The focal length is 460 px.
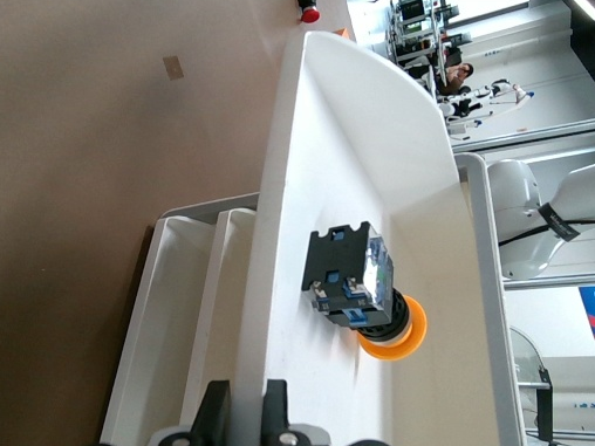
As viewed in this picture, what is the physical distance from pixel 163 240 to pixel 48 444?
180 millimetres

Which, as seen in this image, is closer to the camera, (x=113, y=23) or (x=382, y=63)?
(x=382, y=63)

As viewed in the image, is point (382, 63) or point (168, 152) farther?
point (168, 152)

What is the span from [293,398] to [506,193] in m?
0.822

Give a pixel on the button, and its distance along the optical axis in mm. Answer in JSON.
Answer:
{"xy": [361, 289], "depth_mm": 197}

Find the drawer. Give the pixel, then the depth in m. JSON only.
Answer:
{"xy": [342, 159], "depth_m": 0.280}

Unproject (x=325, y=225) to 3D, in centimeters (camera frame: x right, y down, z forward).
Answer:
(1.4, 0.1, 24.1)

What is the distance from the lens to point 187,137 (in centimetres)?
49.4

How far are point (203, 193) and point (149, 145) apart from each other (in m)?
0.095

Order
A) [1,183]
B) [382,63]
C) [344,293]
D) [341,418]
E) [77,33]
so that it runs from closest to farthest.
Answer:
[344,293], [341,418], [382,63], [1,183], [77,33]

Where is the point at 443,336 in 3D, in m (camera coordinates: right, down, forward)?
(0.099, 0.077, 0.311)

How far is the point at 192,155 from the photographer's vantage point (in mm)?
499

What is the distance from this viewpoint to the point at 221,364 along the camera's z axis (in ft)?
1.103

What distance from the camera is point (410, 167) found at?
316mm

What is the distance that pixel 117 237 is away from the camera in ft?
1.230

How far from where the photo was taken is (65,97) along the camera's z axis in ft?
1.126

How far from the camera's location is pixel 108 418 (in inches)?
12.76

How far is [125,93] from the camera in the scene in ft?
1.343

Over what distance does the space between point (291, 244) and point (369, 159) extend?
0.422ft
